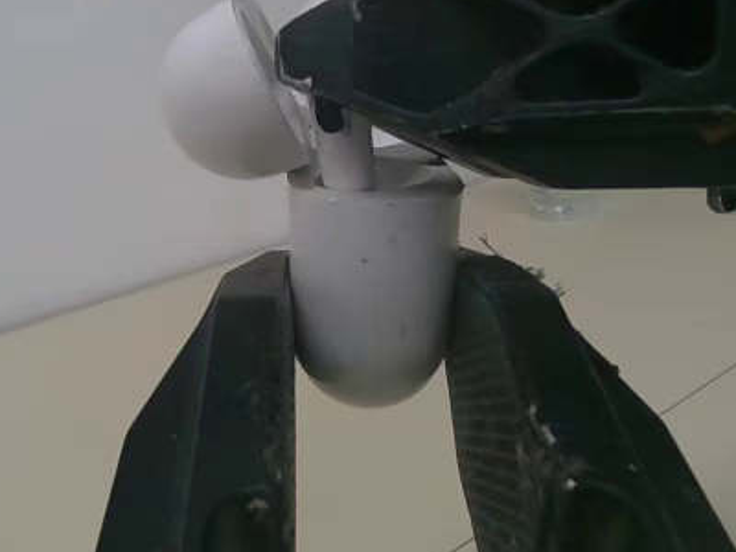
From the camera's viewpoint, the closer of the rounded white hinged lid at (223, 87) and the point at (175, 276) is the rounded white hinged lid at (223, 87).
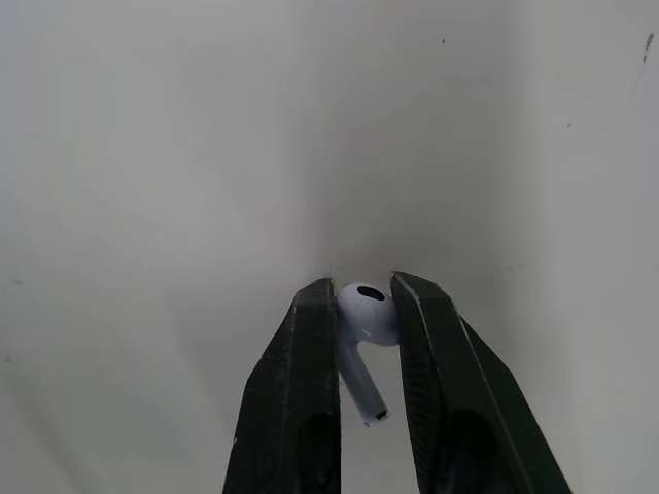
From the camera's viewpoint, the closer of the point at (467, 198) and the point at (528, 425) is the point at (528, 425).
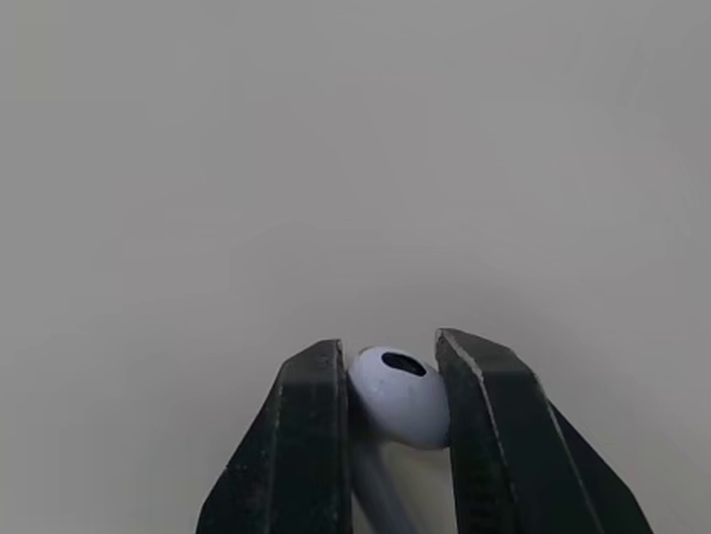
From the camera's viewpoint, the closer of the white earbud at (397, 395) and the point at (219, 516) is the point at (219, 516).
